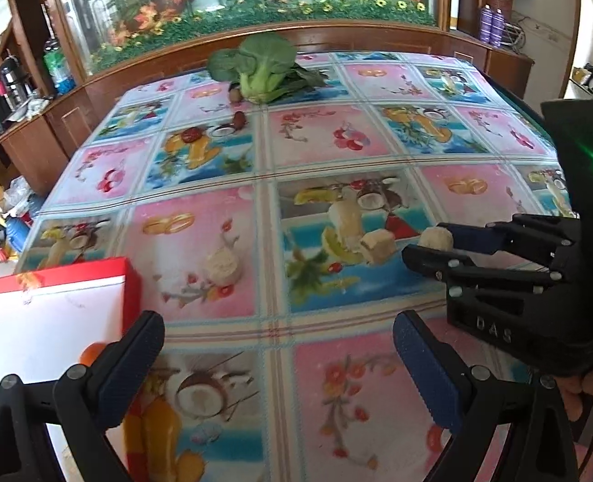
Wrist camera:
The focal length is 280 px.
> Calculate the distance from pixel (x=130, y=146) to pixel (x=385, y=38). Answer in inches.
Measured point to point, pixel (x=130, y=146) and pixel (x=385, y=38) are 47.8 inches apart.
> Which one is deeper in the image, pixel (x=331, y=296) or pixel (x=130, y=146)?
Of the two, pixel (x=130, y=146) and pixel (x=331, y=296), the farther is pixel (x=130, y=146).
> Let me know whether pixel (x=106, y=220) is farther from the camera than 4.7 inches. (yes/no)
Yes
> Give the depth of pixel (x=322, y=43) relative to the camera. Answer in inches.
The depth of pixel (x=322, y=43) is 39.1 inches.
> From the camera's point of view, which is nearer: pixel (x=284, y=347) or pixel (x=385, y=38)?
Out of pixel (x=284, y=347) and pixel (x=385, y=38), closest to the camera is pixel (x=284, y=347).
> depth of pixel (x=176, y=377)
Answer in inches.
Along the camera's viewing axis, pixel (x=176, y=377) is 6.0 inches out.
